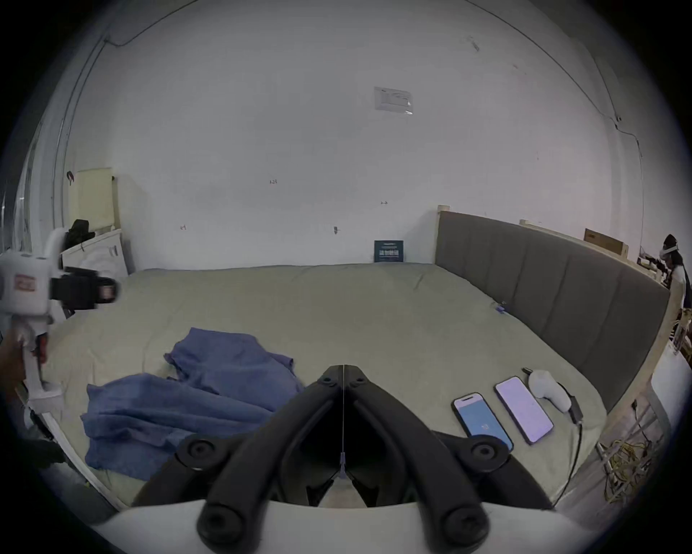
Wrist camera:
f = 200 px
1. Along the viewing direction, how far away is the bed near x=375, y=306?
66.4 cm
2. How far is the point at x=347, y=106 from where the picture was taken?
87.4 cm
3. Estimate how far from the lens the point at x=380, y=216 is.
111.2 cm
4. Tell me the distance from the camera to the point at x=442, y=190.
108.2 cm
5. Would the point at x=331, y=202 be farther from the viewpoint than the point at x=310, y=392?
yes
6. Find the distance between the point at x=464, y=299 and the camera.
63.9 cm
